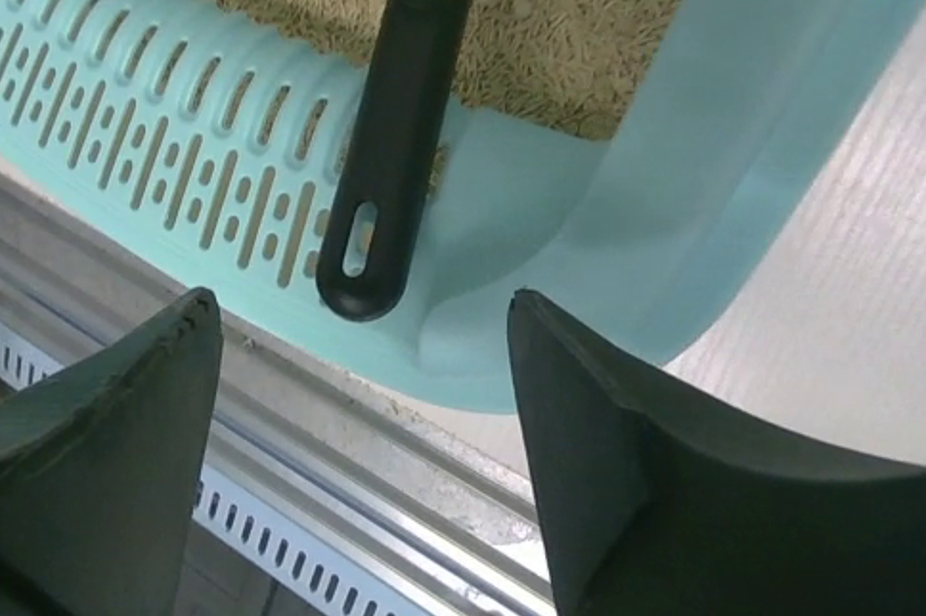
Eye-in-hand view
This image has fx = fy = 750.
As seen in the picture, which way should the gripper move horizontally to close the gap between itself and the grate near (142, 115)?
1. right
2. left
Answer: 2.
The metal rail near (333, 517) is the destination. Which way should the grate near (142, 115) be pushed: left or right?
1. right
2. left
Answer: 1.
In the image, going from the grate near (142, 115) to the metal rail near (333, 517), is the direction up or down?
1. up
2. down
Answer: 2.
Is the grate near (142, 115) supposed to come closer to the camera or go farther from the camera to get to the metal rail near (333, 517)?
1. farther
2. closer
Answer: 1.
